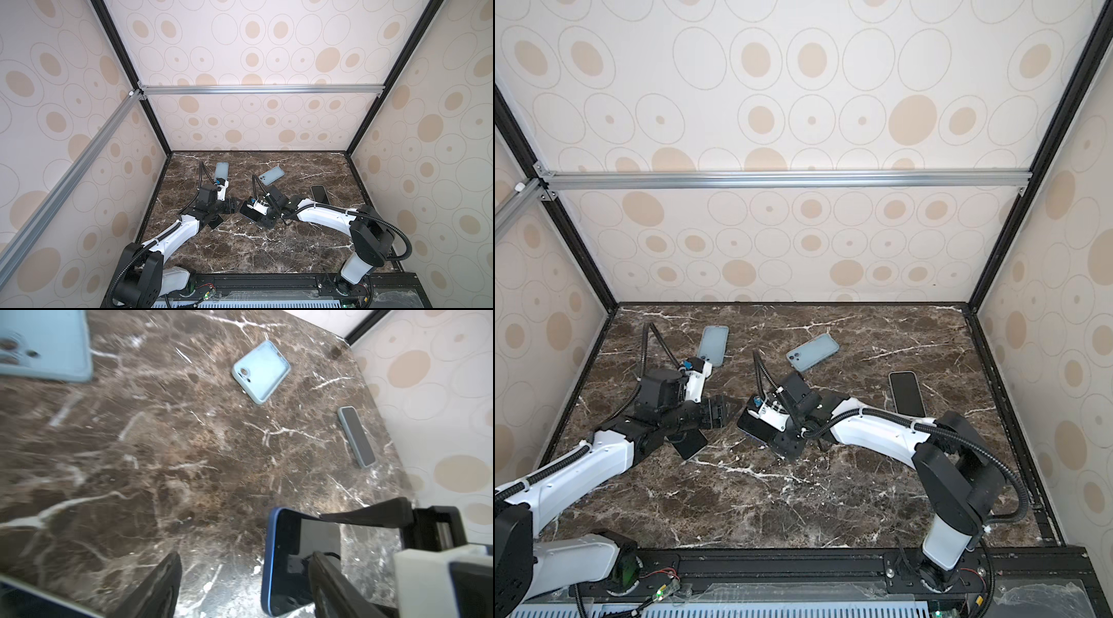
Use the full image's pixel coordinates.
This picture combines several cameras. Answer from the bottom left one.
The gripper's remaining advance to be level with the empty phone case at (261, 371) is 30.7 centimeters.
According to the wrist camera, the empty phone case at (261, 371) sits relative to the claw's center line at 8.8 centimeters up.
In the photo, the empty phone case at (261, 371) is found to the right of the gripper.
